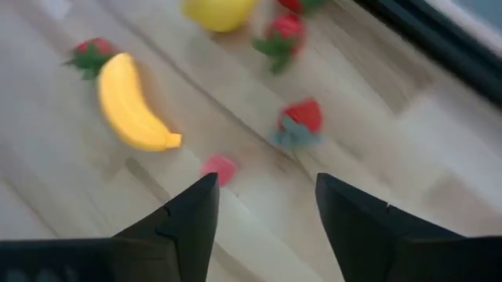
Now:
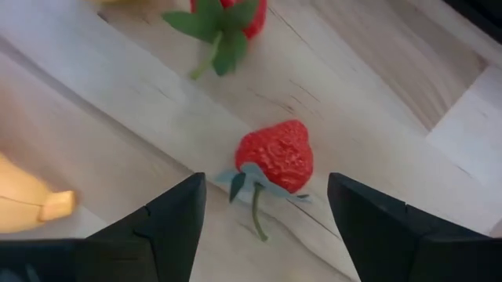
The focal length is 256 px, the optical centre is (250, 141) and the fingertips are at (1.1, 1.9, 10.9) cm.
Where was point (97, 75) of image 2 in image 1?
[206, 71]
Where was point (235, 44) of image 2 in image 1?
[285, 59]
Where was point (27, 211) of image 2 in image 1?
[160, 140]
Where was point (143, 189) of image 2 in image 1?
[221, 137]
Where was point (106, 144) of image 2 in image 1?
[203, 109]
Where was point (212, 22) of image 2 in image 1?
[276, 45]
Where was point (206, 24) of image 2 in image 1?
[272, 46]
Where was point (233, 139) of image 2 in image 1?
[277, 110]
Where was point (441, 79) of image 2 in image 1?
[403, 84]
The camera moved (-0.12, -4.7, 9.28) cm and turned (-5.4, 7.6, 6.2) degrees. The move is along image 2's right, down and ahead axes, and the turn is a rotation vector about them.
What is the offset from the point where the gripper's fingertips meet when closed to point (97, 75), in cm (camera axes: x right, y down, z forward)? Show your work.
Same point in image 1: (206, 71)
Lens distortion: small
Without the rotation = (206, 71) rotated by (5.4, -7.6, -6.2) degrees = (159, 49)
Disparity in x = 159 − 97 = 62 px
Pixels from centre = 159 − 250 = -91 px
Depth = (focal length × move right − pixels from centre × move ahead) ÷ disparity = (256 × (-0.12) − (-91) × 9.28) ÷ 62 = (-30.72 − (-844.48)) ÷ 62 = 813.76 ÷ 62 = 13.1 cm
Right of the camera = (x − centre x) × depth ÷ focal length = (97 − 250) × 13.1 ÷ 256 = -7.8 cm
Down from the camera = (y − centre y) × depth ÷ focal length = (75 − 141) × 13.1 ÷ 256 = -3.4 cm
From the fingertips = (right, down, depth) − fingertips = (-7.8, -3.4, 13.1) − (1.1, 1.9, 10.9) = (-8.9, -5.3, 2.2) cm
Is that point where the fingertips would close? no
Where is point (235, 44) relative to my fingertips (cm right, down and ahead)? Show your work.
Same point in image 1: (285, 59)
Lens distortion: small, but the point shifts too little to triangulate reliably
Estimated depth ≈ 11.1 cm
Right of the camera = (x − centre x) × depth ÷ focal length = (235 − 250) × 11.1 ÷ 256 = -0.7 cm
Down from the camera = (y − centre y) × depth ÷ focal length = (44 − 141) × 11.1 ÷ 256 = -4.2 cm
From the fingertips = (right, down, depth) − fingertips = (-0.7, -4.2, 11.1) − (1.1, 1.9, 10.9) = (-1.8, -6.1, 0.2) cm
Is that point where the fingertips would close? no
